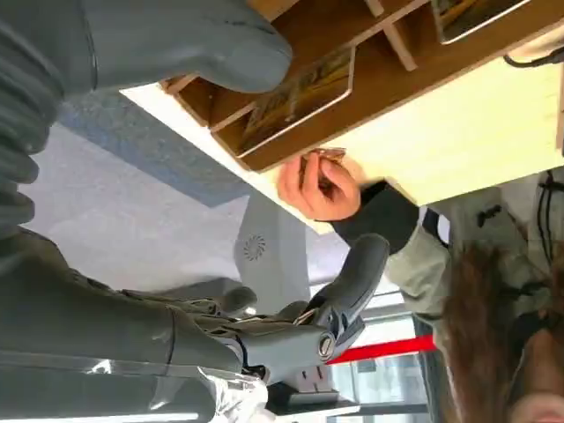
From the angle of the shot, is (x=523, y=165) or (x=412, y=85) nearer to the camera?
(x=412, y=85)

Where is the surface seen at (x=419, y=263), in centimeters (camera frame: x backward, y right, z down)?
(-64.0, 23.5, 8.8)

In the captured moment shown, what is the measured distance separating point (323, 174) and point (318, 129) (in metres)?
0.250

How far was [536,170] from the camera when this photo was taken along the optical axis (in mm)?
504

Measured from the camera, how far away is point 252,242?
1.386 metres

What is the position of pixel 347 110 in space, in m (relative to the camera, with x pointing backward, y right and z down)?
(-0.175, 0.030, -0.046)

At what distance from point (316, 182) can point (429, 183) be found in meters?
0.189

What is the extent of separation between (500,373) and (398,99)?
59.1cm

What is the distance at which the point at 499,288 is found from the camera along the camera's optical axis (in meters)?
0.663

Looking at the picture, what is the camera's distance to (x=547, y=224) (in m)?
0.655

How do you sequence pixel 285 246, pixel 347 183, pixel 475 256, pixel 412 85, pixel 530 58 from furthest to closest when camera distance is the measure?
pixel 285 246 > pixel 475 256 > pixel 347 183 > pixel 530 58 > pixel 412 85

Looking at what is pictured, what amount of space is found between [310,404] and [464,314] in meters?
0.608

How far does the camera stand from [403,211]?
0.529 metres

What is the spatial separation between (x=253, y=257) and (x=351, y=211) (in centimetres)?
91.9

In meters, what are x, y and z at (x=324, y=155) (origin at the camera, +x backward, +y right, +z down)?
(-0.435, 0.049, -0.064)

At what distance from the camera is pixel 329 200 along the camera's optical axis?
0.449 meters

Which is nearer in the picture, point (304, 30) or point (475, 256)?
point (304, 30)

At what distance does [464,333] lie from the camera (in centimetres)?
62.2

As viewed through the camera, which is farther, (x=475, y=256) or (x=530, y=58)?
(x=475, y=256)

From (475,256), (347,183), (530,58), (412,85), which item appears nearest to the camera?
(412,85)

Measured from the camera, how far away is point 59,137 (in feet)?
5.301

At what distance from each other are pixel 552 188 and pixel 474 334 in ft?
0.975

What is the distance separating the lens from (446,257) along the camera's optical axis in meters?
0.668
